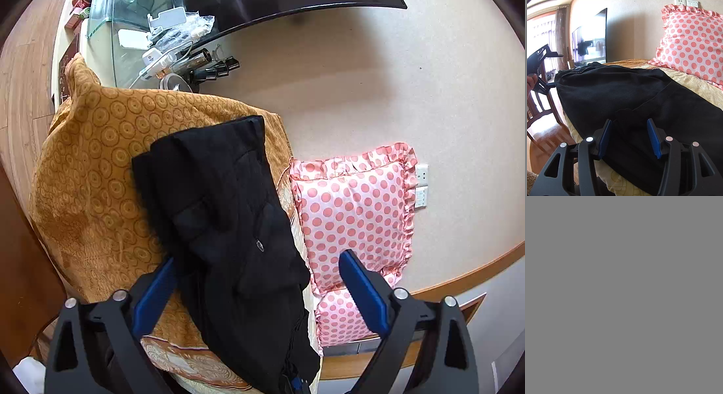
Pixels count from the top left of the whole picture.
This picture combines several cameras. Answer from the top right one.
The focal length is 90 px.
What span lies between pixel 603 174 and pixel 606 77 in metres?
0.220

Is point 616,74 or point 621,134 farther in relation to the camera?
point 616,74

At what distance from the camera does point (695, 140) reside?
0.090 meters

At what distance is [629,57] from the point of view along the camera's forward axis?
802 mm

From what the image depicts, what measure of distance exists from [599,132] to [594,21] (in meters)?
1.134

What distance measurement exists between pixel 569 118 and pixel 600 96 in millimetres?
71

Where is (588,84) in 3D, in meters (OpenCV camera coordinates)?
(-0.093, -0.035, 0.227)

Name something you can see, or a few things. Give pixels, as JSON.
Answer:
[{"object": "wooden chair", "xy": [535, 106]}]

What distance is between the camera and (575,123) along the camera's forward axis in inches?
4.76

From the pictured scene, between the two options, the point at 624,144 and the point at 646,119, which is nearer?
the point at 624,144

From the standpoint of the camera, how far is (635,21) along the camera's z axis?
0.573 meters

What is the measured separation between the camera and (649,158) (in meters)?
0.082

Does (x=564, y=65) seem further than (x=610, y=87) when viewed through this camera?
Yes

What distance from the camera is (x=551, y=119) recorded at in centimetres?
56.9

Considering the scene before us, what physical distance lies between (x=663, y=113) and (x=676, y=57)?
0.378m

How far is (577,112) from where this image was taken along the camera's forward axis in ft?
0.447

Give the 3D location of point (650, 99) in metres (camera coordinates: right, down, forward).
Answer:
(0.047, 0.003, 0.165)

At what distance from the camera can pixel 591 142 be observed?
0.070m
